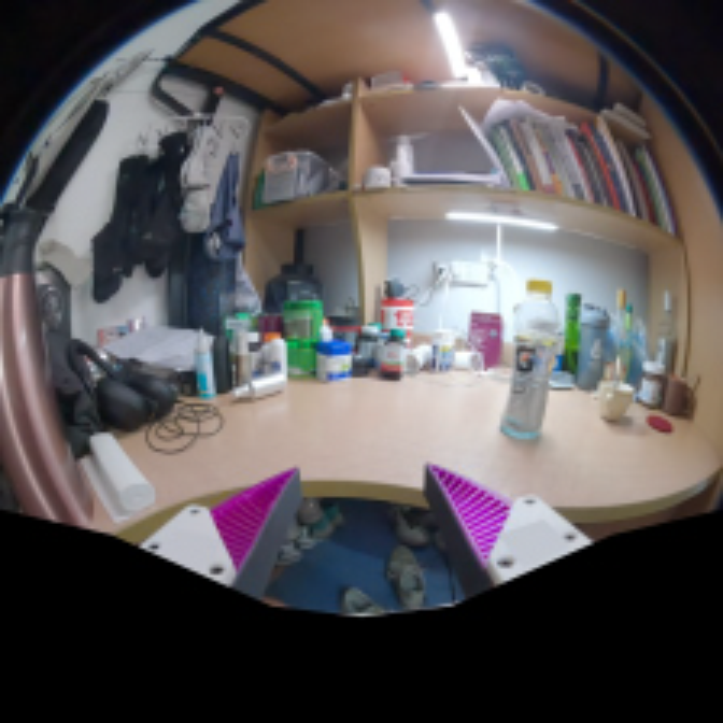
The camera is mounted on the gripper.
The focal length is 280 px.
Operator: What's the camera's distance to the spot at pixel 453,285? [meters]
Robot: 0.941 m.
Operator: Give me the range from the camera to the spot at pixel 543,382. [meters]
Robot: 0.347 m.
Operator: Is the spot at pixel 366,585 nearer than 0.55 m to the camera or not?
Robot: No.
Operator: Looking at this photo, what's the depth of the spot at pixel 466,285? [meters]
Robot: 0.924 m.
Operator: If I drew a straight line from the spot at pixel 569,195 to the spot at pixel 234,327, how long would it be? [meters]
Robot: 0.920 m.
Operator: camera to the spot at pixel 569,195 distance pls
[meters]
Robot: 0.461 m.
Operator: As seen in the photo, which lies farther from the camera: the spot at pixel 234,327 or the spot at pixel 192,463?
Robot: The spot at pixel 234,327.
